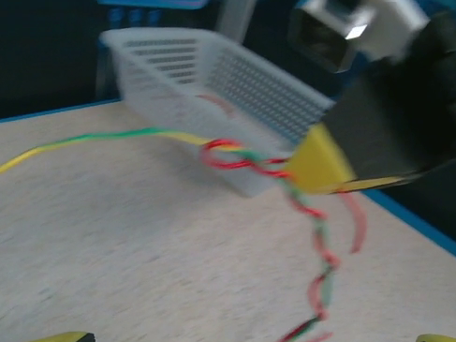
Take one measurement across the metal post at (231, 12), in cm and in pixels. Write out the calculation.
Real span ≈ 5.9 cm
Edges: (221, 9), (250, 19)
Span in the image = √((250 − 221)² + (19 − 9)²) = 31 px
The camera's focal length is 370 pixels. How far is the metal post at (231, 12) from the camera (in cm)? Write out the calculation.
Depth = focal length × real span ÷ span in the image = 370 × 5.9 ÷ 31 = 70.4 cm
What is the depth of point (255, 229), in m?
0.479
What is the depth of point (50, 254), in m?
0.348
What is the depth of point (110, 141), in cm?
51.1
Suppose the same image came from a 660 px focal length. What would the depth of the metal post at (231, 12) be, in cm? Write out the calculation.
Depth = focal length × real span ÷ span in the image = 660 × 5.9 ÷ 31 = 125.6 cm
